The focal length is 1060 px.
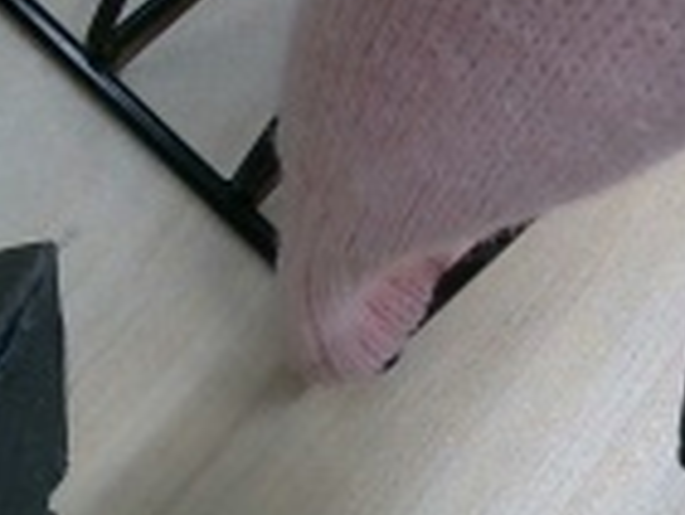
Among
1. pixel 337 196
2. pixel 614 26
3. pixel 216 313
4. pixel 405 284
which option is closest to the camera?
pixel 614 26

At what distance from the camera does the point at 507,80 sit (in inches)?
3.49

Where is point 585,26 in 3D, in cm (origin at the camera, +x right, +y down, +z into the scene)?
(1.9, -1.8, 8.2)

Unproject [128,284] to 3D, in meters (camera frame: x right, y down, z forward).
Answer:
(-0.033, 0.004, 0.160)

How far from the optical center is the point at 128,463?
154 millimetres

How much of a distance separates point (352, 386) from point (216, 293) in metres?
0.025

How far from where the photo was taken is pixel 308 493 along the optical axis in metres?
0.158

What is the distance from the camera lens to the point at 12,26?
0.546 feet

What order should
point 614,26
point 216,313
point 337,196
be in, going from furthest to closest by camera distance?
point 216,313
point 337,196
point 614,26

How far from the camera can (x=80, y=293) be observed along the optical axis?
0.519 feet

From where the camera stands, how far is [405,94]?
0.316 feet

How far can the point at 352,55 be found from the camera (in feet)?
0.321

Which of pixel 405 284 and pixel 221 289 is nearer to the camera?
pixel 405 284

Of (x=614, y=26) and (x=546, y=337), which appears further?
(x=546, y=337)

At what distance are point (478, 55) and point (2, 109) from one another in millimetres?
98

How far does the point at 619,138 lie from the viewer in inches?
3.53

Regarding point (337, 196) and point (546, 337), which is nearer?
point (337, 196)

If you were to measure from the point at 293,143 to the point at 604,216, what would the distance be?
8.1cm

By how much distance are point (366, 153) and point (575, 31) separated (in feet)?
0.089

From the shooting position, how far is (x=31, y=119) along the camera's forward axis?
0.536ft

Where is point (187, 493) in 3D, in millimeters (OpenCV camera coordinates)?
(-23, 35, 155)
